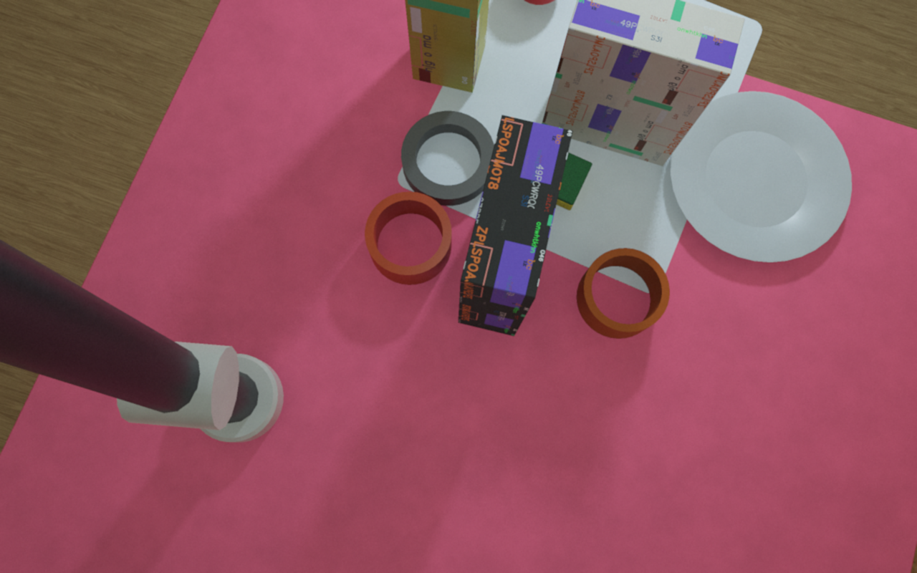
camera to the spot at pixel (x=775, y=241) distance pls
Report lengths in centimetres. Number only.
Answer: 84.0
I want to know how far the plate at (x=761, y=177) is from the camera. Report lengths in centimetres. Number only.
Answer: 86.5
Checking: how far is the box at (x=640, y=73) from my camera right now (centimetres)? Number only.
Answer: 70.1
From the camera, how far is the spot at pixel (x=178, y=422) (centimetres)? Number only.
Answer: 60.2
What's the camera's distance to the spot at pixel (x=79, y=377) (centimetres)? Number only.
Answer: 43.2
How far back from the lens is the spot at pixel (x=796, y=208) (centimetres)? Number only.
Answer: 85.7
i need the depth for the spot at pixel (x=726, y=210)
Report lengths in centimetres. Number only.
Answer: 85.5
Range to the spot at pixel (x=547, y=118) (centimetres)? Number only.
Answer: 84.6
